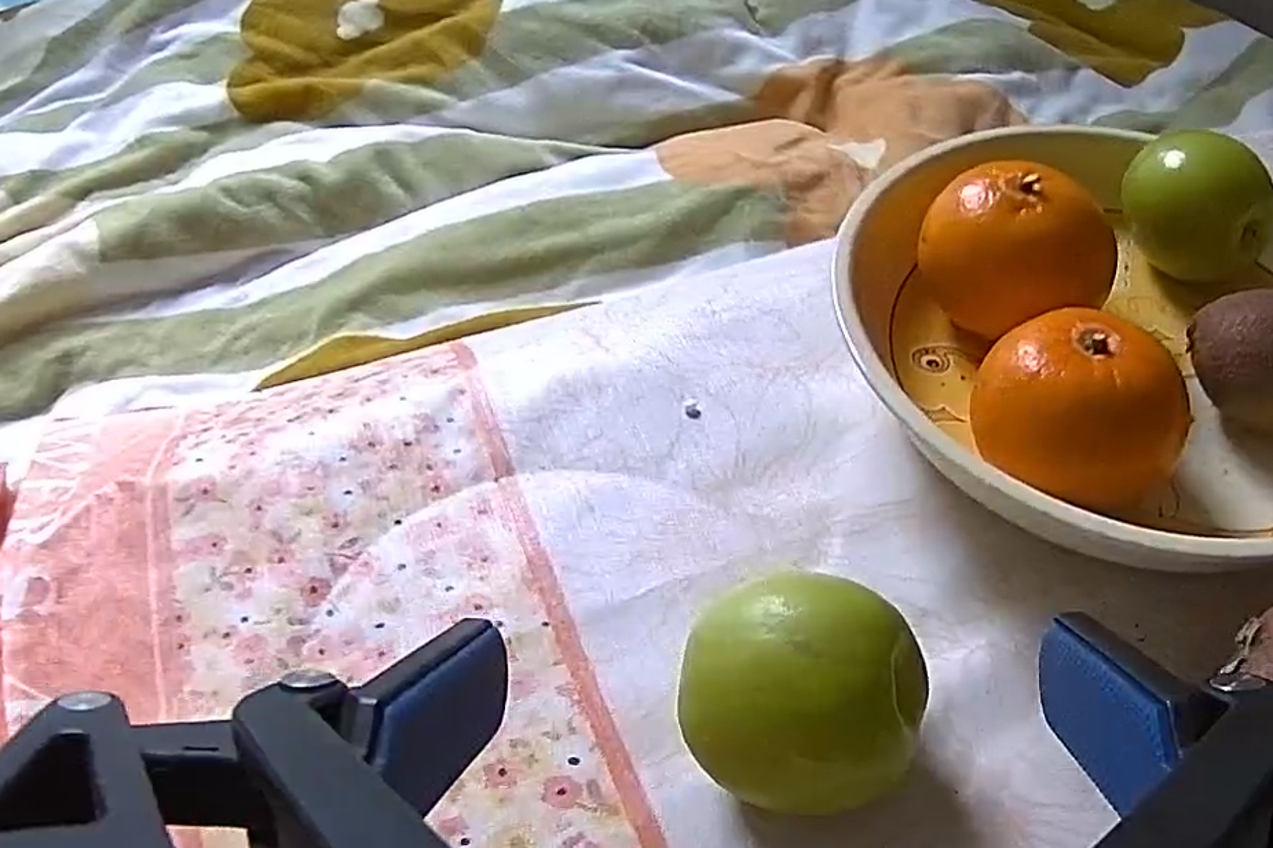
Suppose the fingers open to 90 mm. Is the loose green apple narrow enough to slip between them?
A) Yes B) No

A

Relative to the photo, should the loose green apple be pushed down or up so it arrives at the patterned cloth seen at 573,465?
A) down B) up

B

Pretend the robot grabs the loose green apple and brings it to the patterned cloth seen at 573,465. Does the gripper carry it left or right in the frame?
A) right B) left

B

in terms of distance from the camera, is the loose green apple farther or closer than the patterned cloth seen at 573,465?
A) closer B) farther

A

